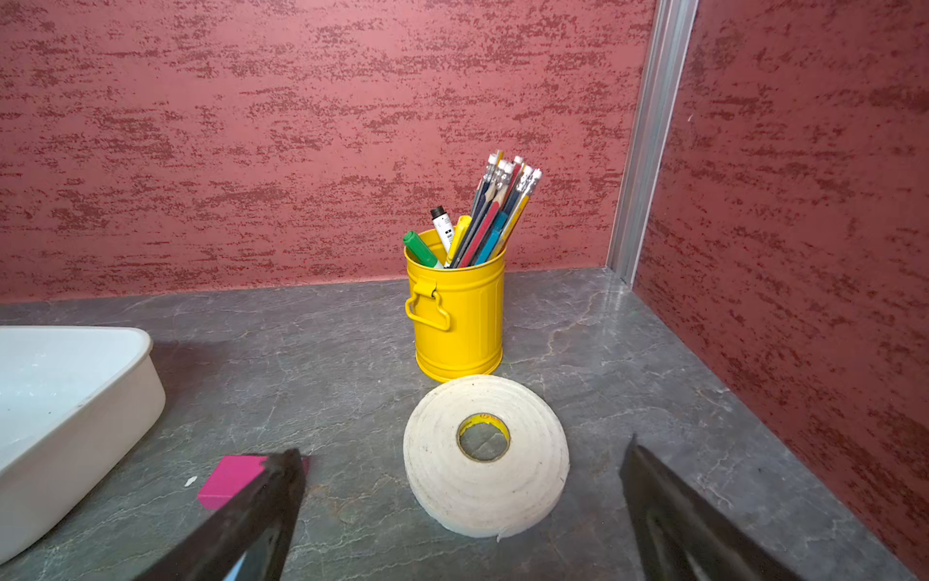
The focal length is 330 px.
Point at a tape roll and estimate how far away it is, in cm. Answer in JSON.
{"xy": [485, 499], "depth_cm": 21.2}
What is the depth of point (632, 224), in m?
0.478
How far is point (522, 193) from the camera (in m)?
0.260
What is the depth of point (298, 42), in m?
0.369
